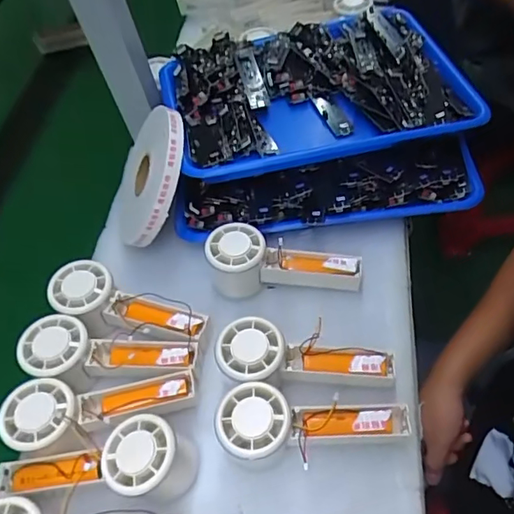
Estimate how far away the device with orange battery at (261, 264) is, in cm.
50.5
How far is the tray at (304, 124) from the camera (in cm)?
58.4
